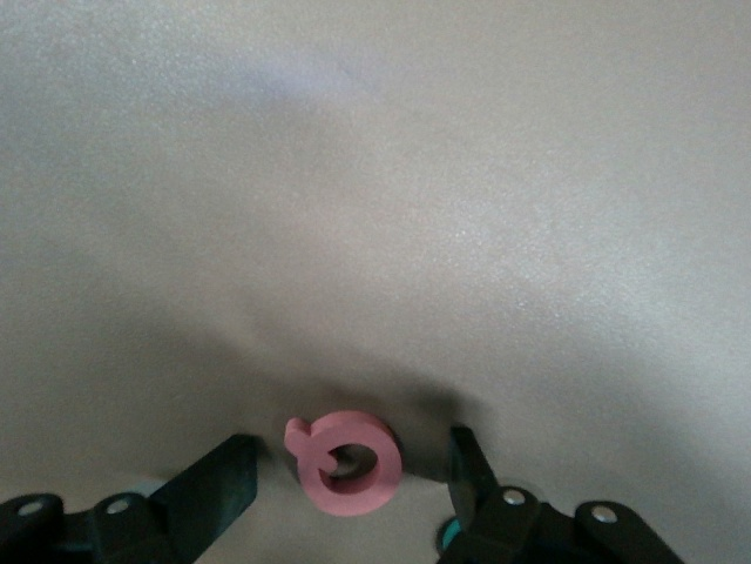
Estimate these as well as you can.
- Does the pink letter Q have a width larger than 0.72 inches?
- yes
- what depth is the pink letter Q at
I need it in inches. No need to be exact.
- About 5 inches from the camera.
